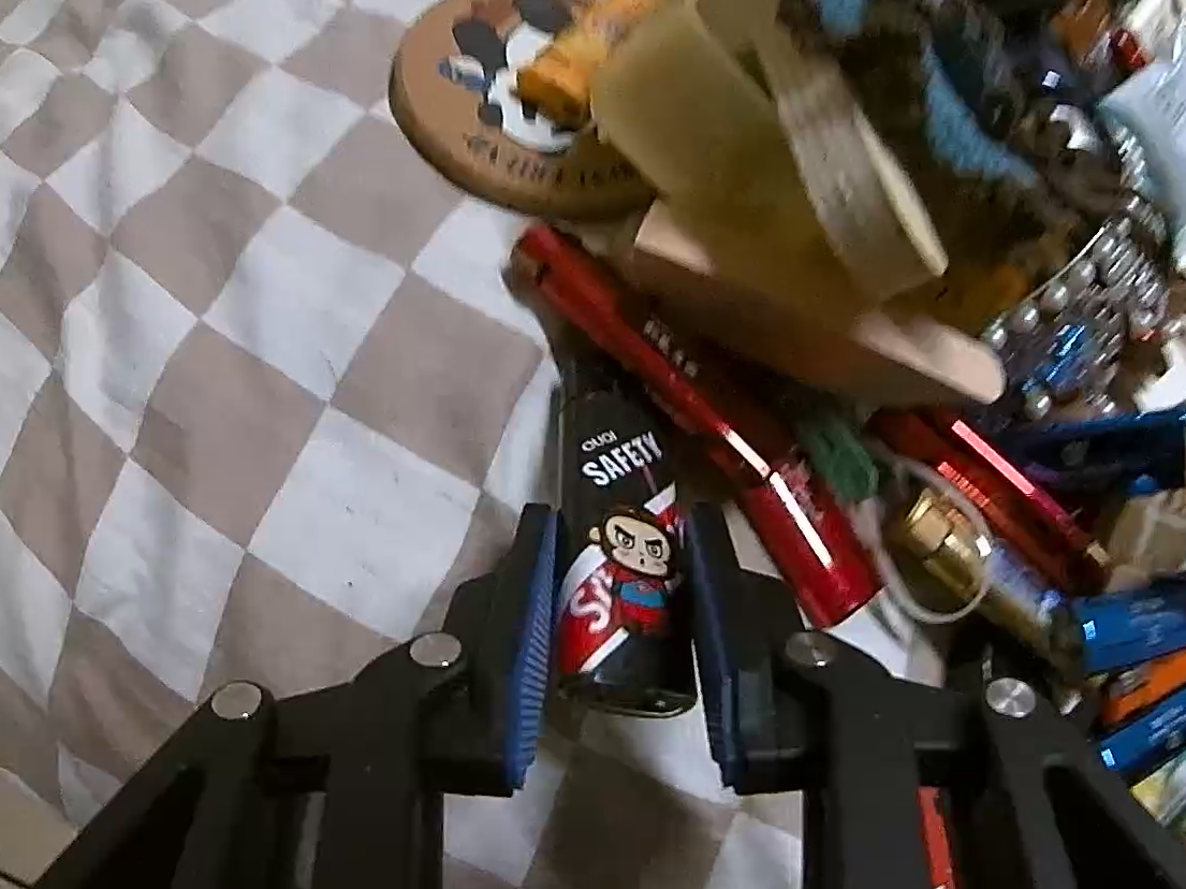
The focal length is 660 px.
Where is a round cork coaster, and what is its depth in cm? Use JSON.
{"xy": [458, 107], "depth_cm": 17.0}
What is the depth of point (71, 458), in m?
0.114
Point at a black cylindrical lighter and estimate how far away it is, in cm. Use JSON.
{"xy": [625, 655], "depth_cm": 9.9}
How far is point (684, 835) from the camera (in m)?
0.114
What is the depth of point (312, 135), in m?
0.161
